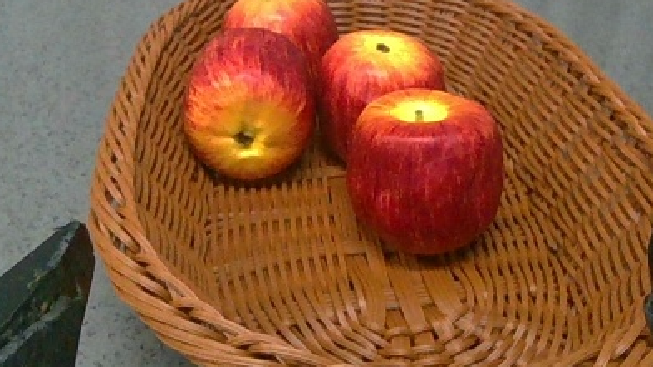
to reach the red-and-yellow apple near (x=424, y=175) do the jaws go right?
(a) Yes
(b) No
a

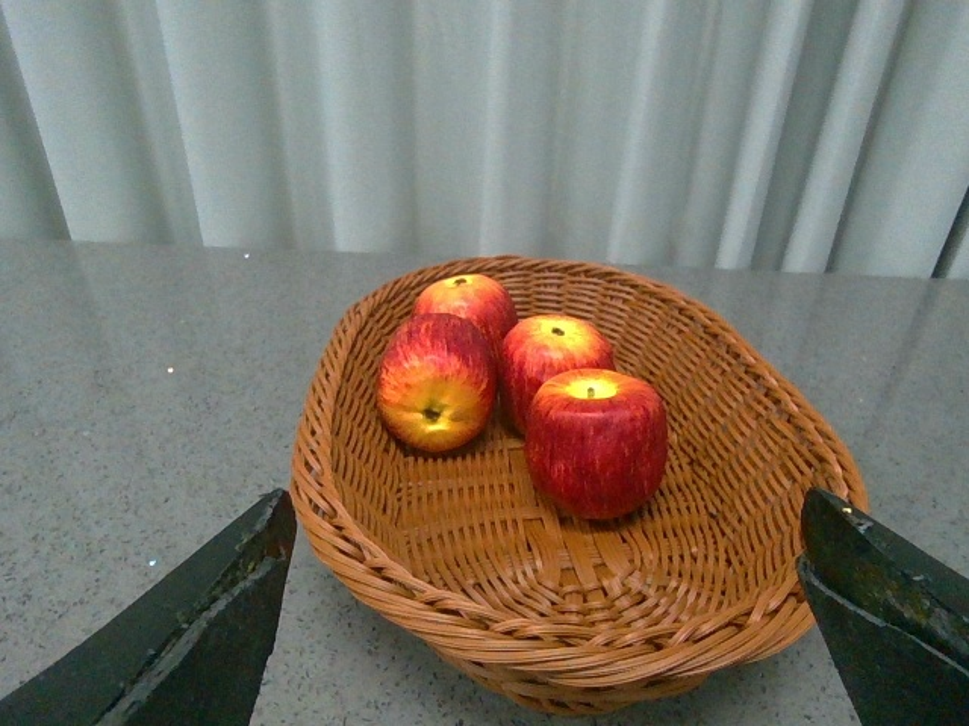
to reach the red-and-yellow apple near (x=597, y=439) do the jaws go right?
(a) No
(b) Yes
b

